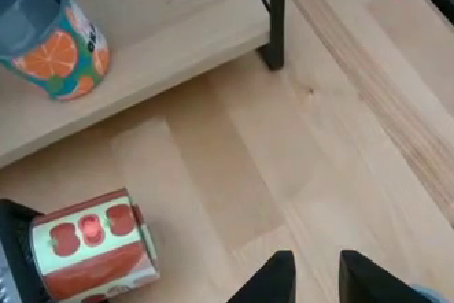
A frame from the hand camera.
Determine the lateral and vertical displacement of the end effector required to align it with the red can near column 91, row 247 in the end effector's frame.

114 millimeters to the left and 61 millimeters down.

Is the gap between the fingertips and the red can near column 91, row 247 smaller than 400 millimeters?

Yes.

